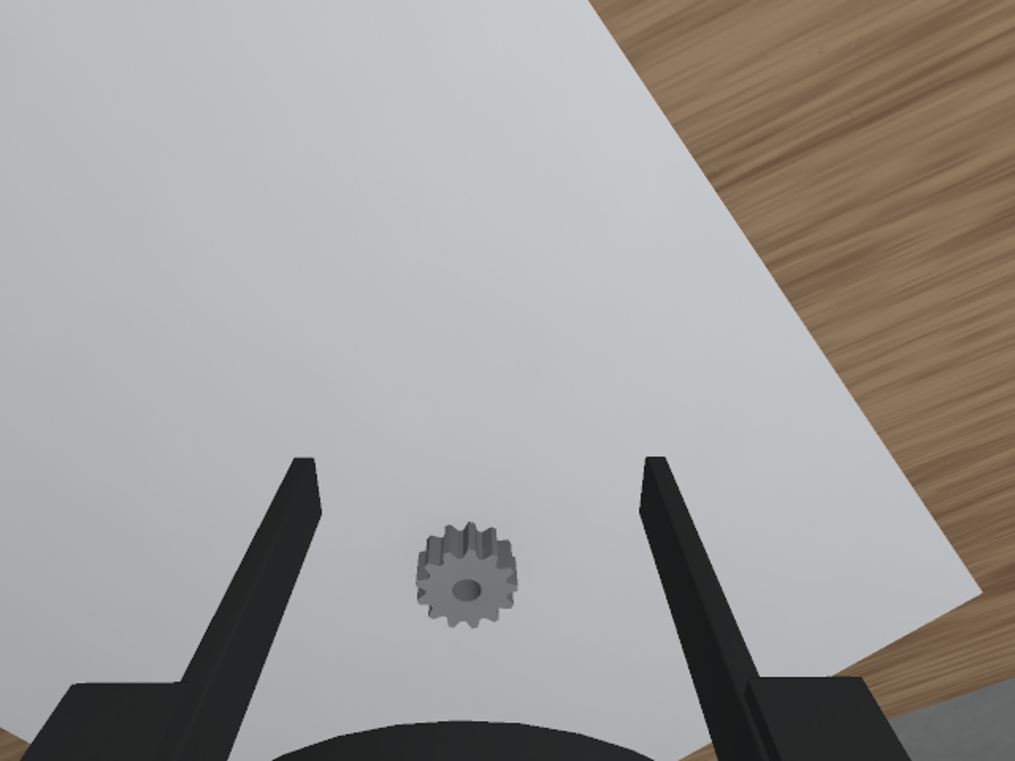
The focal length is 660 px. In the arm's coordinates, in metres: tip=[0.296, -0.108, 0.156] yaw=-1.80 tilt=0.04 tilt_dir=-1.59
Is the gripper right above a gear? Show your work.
Gear: pixel (460, 563)
Going straight down, the gripper lands at: (476, 311)
Error right in the image ~ -0.008 m
Error up in the image ~ -0.098 m
Image right, in the arm's axes = (cos(yaw), sin(yaw)) = (cos(-1.80), sin(-1.80)) = (-0.227, -0.974)
Image up, in the arm's axes = (-sin(yaw), cos(yaw)) = (0.974, -0.227)
Move = error right * image right + error up * image up = -0.008 * (-0.227, -0.974) + (-0.098) * (0.974, -0.227) = (-0.094, 0.030) m
New position = tip + move = (0.296, -0.108) + (-0.094, 0.030) = (0.202, -0.078) m
Length of the move = sqrt((-0.094)**2 + 0.030**2) = 0.099 m
Lined up (within 0.02 m)? 0.099 >= 0.02, so no
